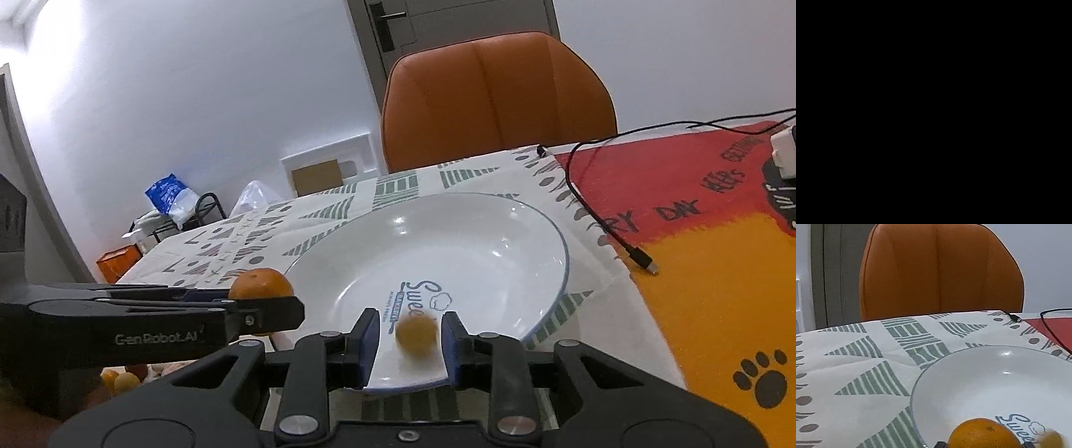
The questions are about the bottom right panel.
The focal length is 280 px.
[request] is the white plate located at (1020,371) nearer to camera compared to the orange chair located at (941,269)
Answer yes or no.
[reply] yes
[request] is the point at (892,374) nearer to camera compared to the point at (1056,403)
Answer yes or no.
[reply] no
[request] is the point at (879,284) nearer to camera compared to the point at (1053,273)
Answer yes or no.
[reply] yes
[request] is the point at (824,303) nearer to camera compared to the point at (962,277)
Answer yes or no.
[reply] no
[request] How much distance separates the camera from the point at (995,375) in centimetres? A rough figure will do.
[reply] Approximately 30 cm.
[request] In three-dimensional space, how far apart are the orange chair located at (941,269) and the white plate located at (1020,371) in centimetres? A rough figure will do.
[reply] About 51 cm apart.
[request] distance from the point at (962,277) to the point at (892,374) in centimetres? A rough figure will do.
[reply] approx 52 cm
